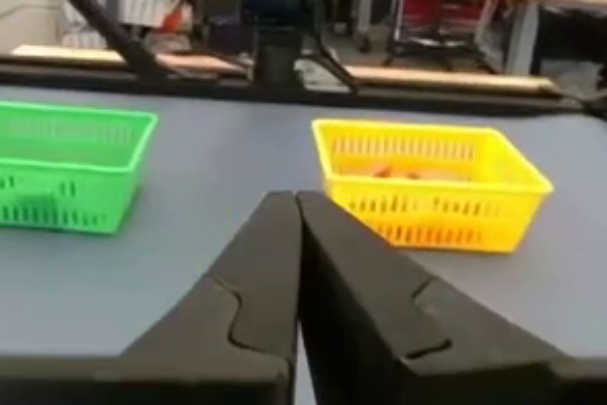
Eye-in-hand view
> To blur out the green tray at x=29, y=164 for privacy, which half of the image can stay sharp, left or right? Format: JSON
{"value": "right"}
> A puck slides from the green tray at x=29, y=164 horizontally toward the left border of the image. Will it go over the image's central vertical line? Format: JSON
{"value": "no"}
